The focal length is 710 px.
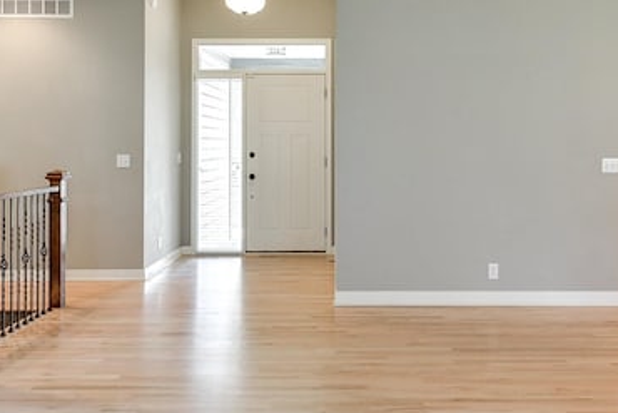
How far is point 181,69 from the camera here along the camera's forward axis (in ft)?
26.8

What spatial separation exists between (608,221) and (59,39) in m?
5.11

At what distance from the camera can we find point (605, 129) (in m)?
5.42

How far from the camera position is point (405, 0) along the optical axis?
5459 mm

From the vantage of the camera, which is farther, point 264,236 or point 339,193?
point 264,236

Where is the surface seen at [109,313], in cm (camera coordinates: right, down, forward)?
(-147, 78, 550)

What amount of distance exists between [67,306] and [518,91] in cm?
389

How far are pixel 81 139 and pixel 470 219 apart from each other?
3661 millimetres

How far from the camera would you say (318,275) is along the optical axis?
702 cm

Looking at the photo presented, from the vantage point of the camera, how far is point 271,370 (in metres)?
4.00

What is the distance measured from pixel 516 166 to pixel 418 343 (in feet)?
5.92

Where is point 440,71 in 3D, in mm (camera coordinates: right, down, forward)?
(1030, -1063, 5491)

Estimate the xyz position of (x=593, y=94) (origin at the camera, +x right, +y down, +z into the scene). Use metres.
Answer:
(2.24, -0.88, 5.41)

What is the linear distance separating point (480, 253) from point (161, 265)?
336 cm

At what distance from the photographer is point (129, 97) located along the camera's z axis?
6.74 metres

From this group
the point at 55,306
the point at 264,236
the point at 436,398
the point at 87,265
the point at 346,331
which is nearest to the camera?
the point at 436,398

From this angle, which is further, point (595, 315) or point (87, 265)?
point (87, 265)

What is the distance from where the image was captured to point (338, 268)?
18.5 ft

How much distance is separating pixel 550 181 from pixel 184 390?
10.7 feet

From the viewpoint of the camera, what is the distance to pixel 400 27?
548 centimetres

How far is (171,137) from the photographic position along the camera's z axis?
25.7 feet

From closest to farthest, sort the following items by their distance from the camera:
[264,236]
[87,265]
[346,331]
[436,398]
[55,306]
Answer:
1. [436,398]
2. [346,331]
3. [55,306]
4. [87,265]
5. [264,236]

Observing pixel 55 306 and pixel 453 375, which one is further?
pixel 55 306
